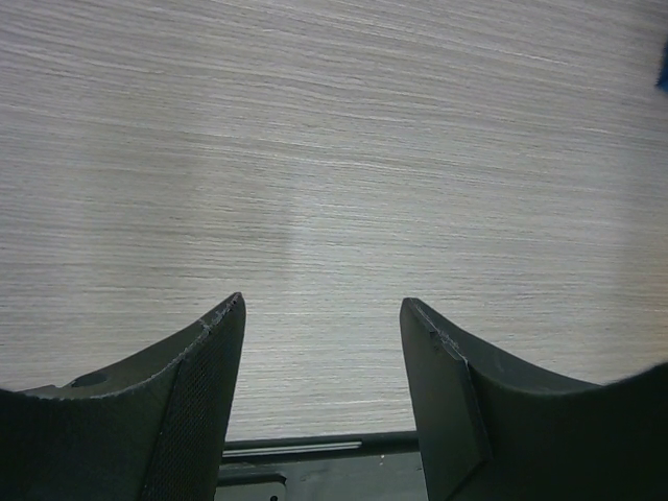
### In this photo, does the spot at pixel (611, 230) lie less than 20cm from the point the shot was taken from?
No.

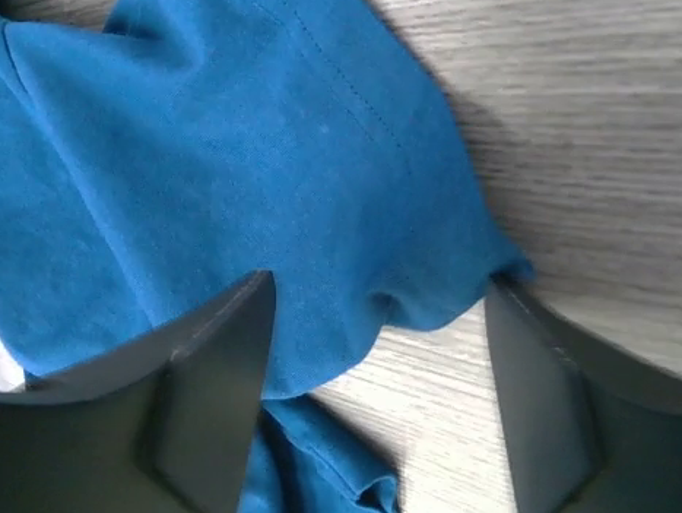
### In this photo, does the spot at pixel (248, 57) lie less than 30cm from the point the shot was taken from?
Yes.

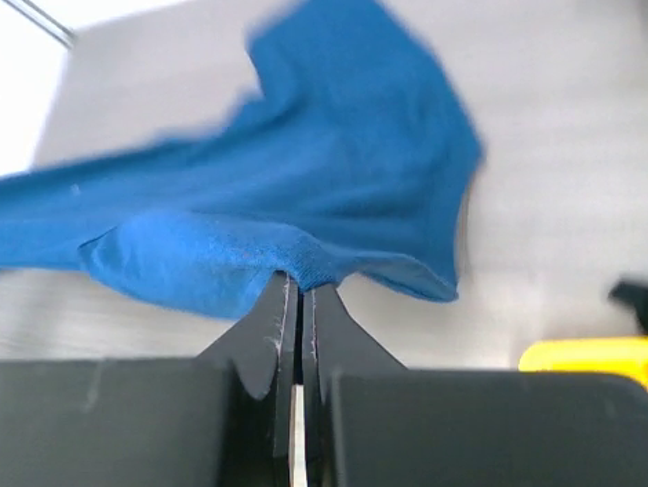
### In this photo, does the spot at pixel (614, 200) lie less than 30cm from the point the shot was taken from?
No.

